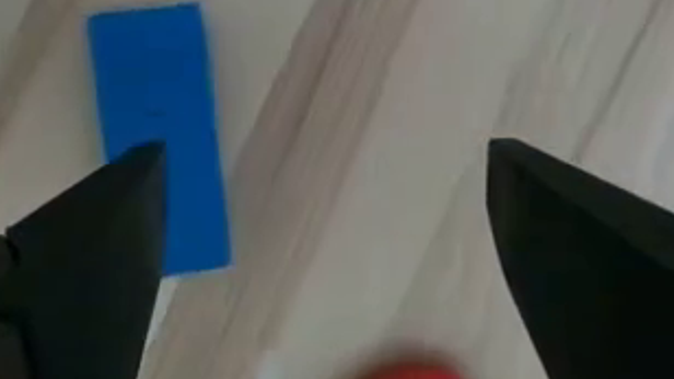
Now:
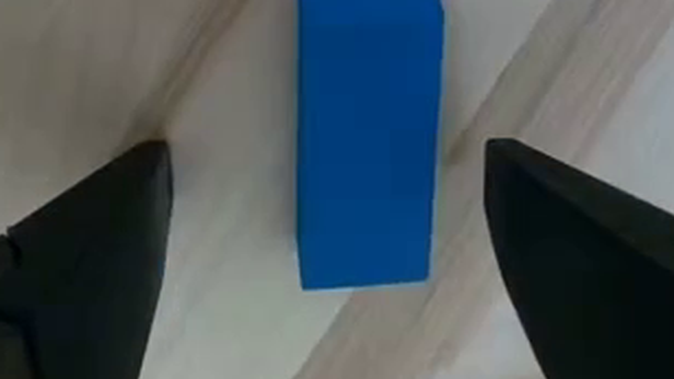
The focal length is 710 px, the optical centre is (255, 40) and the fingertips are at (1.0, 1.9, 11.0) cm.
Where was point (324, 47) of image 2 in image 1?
[114, 71]
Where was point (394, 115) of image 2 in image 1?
[182, 121]
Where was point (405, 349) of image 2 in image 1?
[235, 330]
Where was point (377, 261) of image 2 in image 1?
[186, 248]
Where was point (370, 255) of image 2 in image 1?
[185, 247]
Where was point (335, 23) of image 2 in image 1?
[124, 55]
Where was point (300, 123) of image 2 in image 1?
[108, 138]
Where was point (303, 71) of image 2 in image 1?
[100, 94]
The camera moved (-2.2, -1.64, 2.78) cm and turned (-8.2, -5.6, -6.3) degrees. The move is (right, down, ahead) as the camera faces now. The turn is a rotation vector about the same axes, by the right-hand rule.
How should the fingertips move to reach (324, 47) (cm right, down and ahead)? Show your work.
In image 1: (114, 71)
Lens distortion: small
Corrected for the turn = (114, 71) rotated by (8.2, 5.6, 6.3) degrees = (187, -42)
Shift in x = 187 − 324 = -137 px
Pixels from centre = 187 − 255 = -68 px
Depth = (focal length × move right − pixels from centre × move ahead) / shift = (710 × (-2.2) − (-68) × 2.78) / (-137) = (-1562 − (-189.04)) / (-137) = -1372.96 / (-137) = 10.0 cm
Right of the camera = (x − centre x) × depth / focal length = (324 − 255) × 10.0 / 710 = 1.0 cm
Down from the camera = (y − centre y) × depth / focal length = (47 − 40) × 10.0 / 710 = 0.1 cm
From the fingertips = (right, down, depth) − fingertips = (1.0, 0.1, 10.0) − (1.0, 1.9, 11.0) = (0.0, -1.8, -1.0) cm
Between the fingers? no
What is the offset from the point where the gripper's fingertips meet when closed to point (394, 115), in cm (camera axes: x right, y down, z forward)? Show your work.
In image 1: (182, 121)
Lens distortion: small
Corrected for the turn = (182, 121) rotated by (8.2, 5.6, 6.3) degrees = (249, 14)
Shift in x = 249 − 394 = -145 px
Pixels from centre = 249 − 255 = -6 px
Depth = (focal length × move right − pixels from centre × move ahead) / shift = (710 × (-2.2) − (-6) × 2.78) / (-145) = (-1562 − (-16.68)) / (-145) = -1545.32 / (-145) = 10.7 cm
Right of the camera = (x − centre x) × depth / focal length = (394 − 255) × 10.7 / 710 = 2.1 cm
Down from the camera = (y − centre y) × depth / focal length = (115 − 40) × 10.7 / 710 = 1.1 cm
From the fingertips = (right, down, depth) − fingertips = (2.1, 1.1, 10.7) − (1.0, 1.9, 11.0) = (1.1, -0.8, -0.3) cm
Between the fingers? yes
